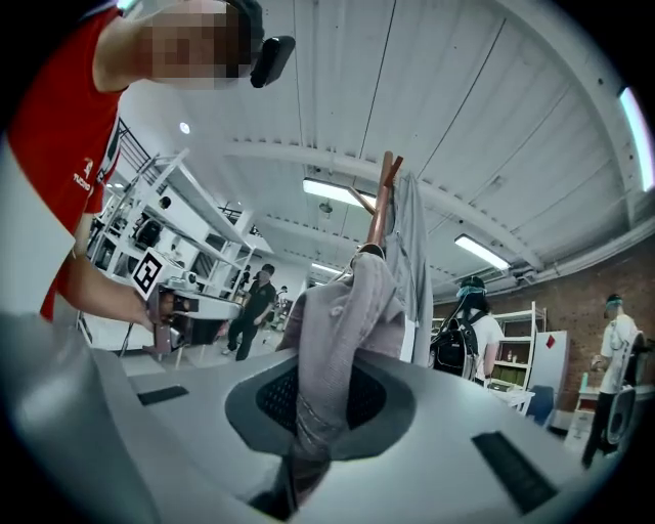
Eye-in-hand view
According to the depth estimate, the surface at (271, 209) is 306.9 cm from the camera.
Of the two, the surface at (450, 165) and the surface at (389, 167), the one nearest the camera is the surface at (389, 167).
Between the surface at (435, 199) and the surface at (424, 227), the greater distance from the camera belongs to the surface at (435, 199).
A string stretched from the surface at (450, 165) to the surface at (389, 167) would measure 150.5 cm.
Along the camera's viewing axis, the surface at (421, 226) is 35.5 cm out.
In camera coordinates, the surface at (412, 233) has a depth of 34.0 cm.
